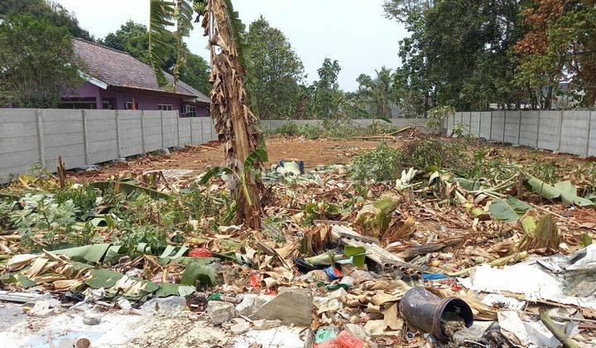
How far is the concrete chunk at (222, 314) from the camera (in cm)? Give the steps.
Endpoints: (206, 313), (235, 313)
Actual span ≈ 22.0 cm
Apparent span = 235 − 206 = 29 px
Focal length ≈ 440 px
Depth = focal length × actual span / apparent span = 440 × 22.0 / 29 = 333.8 cm
